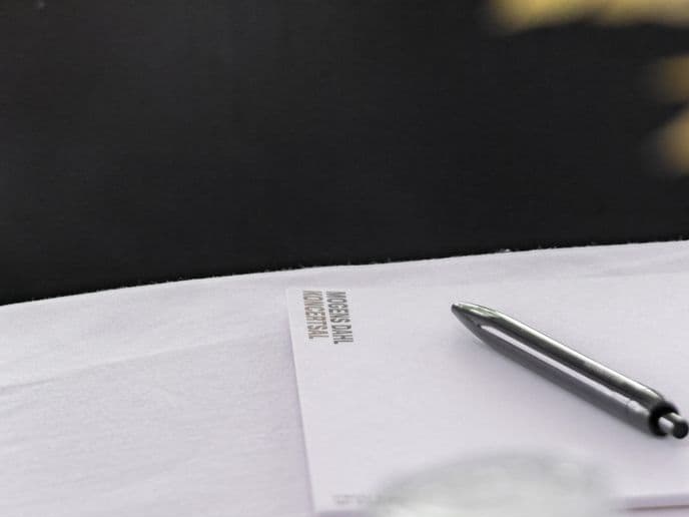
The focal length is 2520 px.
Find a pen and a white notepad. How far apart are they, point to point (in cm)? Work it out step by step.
Pen: at (573, 371), depth ≈ 98.8 cm
White notepad: at (493, 403), depth ≈ 98.3 cm
Gap across the image ≈ 3.4 cm
Depth gap = 98.8 − 98.3 = 0.5 cm
Total distance = √(gap across the image² + depth gap²) = √(3.4² + 0.5²) = 3.4 cm
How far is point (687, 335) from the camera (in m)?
1.035
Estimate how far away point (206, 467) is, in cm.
96.9
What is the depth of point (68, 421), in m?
1.011
